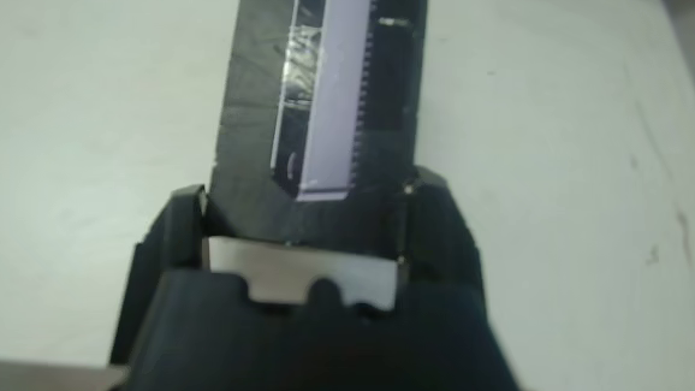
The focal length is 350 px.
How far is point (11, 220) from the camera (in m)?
0.148
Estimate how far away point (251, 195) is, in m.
0.104
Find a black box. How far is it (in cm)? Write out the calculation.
Pixel: (313, 170)
Endpoints: (229, 66), (418, 91)
Apparent size = sqrt((418 - 229)**2 + (91 - 66)**2) = 191 px
Actual size ~ 6.0 cm
Distance = focal length * actual size / apparent size = 350 * 6.0 / 191 = 11.0 cm
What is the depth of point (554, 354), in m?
0.153
